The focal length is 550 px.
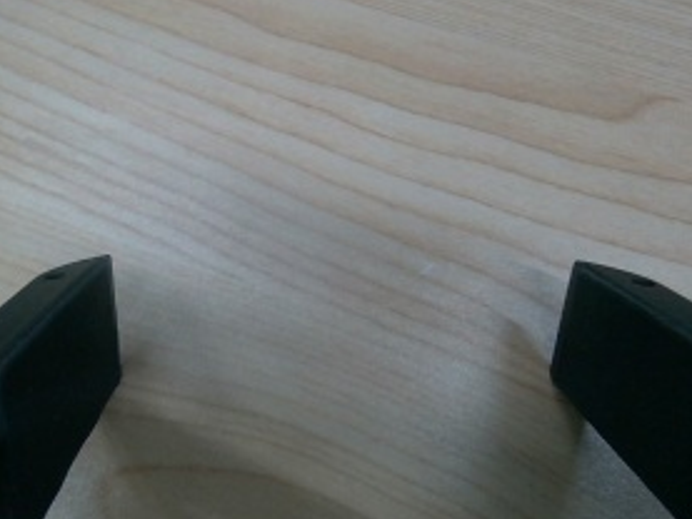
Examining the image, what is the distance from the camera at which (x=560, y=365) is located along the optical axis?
105 mm

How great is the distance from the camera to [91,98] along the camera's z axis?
126mm

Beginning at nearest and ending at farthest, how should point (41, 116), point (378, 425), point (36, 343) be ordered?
point (36, 343), point (378, 425), point (41, 116)

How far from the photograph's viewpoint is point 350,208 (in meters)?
0.12

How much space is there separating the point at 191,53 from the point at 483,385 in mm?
105

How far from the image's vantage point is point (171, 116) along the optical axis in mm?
126

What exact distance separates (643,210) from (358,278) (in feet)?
0.21

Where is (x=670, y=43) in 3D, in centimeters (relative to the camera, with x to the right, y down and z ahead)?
(8.4, -5.6, 15.2)

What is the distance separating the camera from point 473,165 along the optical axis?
12.8 cm

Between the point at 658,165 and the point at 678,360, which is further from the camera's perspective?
the point at 658,165

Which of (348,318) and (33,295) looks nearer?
(33,295)

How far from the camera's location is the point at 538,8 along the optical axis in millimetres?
154

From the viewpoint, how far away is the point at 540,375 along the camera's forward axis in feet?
0.35

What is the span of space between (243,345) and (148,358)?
0.060 feet

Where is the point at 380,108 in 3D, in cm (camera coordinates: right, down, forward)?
(0.8, -3.6, 13.3)

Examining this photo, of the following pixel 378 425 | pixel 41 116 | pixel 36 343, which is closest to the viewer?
pixel 36 343

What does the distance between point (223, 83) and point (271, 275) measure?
5.4cm

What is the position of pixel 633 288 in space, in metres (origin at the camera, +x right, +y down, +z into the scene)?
(0.041, 0.004, 0.083)

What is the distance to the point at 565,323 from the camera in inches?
3.59

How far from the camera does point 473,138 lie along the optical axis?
13.1 cm

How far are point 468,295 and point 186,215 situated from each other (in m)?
0.06

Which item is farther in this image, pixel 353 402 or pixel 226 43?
pixel 226 43

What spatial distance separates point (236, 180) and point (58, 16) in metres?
0.07
